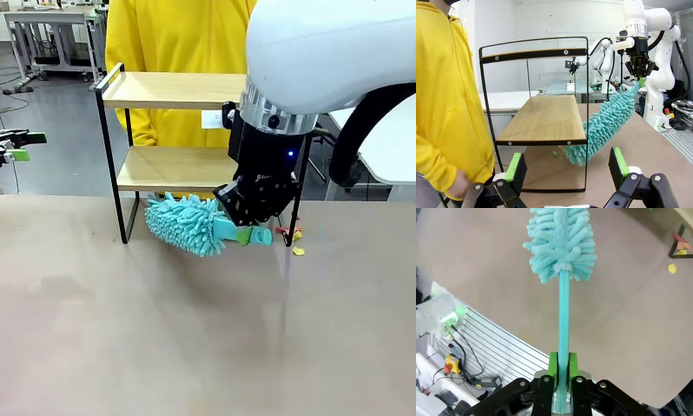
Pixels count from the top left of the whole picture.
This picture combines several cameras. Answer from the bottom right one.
Q1. Can you measure pixel 622,275 to the handle at 564,320? A rough figure will do.
A1. 11 inches

Q2. Can you measure pixel 554,268 to pixel 593,356? A rough figure will do.
A2. 14 inches

Q3. Can you measure pixel 474,237 to pixel 496,308? A rough figure will do.
A3. 9 inches

